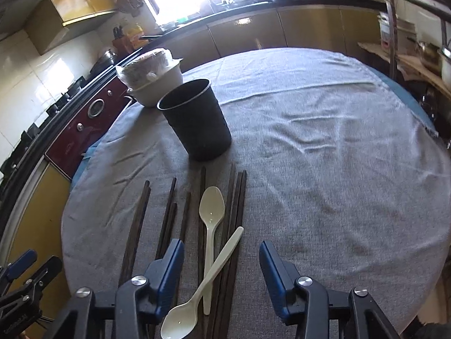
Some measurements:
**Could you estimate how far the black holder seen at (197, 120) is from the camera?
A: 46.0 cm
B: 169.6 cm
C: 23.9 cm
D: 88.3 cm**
C

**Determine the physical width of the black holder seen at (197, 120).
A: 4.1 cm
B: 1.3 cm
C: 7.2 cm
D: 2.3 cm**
C

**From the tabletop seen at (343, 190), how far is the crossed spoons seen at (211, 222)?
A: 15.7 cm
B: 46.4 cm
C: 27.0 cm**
A

